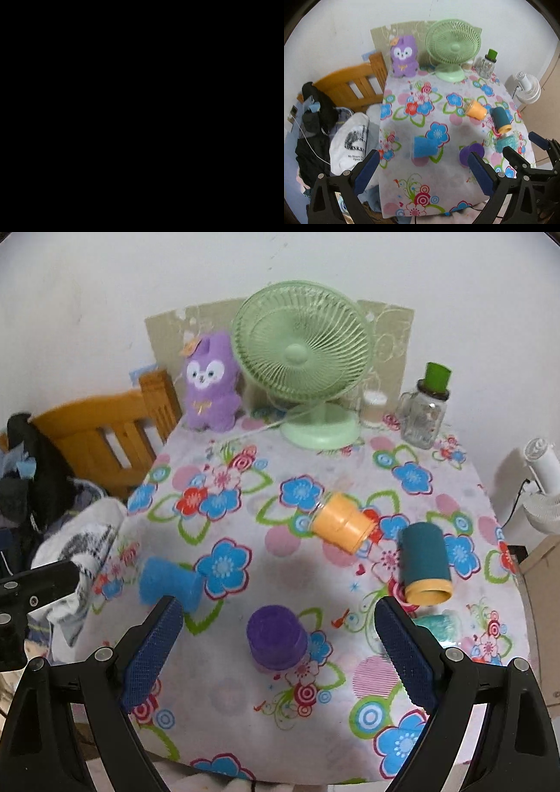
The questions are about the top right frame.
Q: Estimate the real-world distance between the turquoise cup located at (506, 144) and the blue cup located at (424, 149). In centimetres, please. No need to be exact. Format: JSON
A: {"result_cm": 29}
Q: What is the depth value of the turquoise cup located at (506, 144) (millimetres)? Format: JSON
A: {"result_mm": 285}
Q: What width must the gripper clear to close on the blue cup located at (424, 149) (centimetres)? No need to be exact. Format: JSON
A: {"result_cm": 7}
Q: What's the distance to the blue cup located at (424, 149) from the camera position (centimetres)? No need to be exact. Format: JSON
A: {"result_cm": 29}
